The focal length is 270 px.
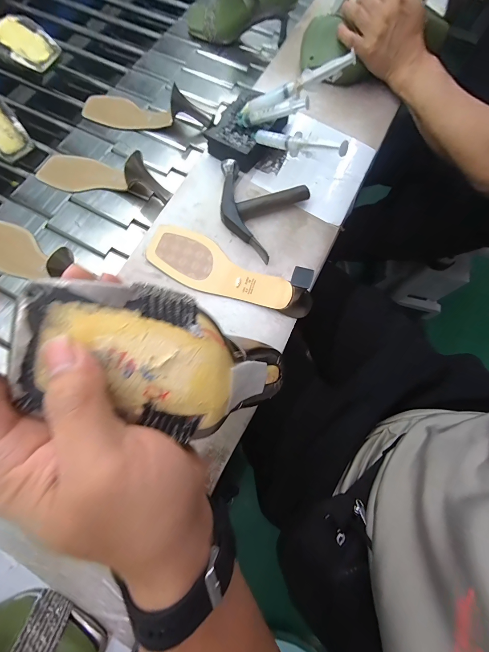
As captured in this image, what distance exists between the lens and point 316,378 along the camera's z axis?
19.60 inches

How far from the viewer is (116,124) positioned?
529 millimetres

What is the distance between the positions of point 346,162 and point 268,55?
0.41 meters

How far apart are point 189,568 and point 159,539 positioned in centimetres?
3.2

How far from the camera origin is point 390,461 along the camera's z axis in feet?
1.09

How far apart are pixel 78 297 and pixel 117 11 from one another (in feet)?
3.06

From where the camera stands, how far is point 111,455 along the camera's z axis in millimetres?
103

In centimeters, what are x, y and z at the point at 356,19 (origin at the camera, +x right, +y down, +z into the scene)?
(18.0, -49.5, 43.2)

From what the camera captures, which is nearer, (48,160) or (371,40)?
(371,40)

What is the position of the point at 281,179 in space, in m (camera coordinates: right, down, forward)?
(0.058, -0.229, 0.419)

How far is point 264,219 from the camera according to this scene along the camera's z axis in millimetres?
401

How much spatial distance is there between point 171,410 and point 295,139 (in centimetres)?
36.3

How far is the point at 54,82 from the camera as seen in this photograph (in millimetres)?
591

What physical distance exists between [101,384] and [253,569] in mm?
698

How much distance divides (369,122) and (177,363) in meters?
0.57

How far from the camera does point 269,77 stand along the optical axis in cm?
50.9

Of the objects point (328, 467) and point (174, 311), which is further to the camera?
point (328, 467)

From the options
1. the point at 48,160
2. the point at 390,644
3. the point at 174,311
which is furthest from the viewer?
the point at 48,160

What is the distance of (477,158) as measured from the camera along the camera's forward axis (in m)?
0.41

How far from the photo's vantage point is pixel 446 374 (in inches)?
17.37

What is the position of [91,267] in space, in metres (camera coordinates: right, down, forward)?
(-0.249, -0.095, 0.436)

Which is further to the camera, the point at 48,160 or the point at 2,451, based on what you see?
the point at 48,160

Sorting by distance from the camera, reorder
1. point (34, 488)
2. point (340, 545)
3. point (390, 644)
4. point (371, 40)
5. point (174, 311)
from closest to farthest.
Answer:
point (34, 488) → point (174, 311) → point (390, 644) → point (340, 545) → point (371, 40)
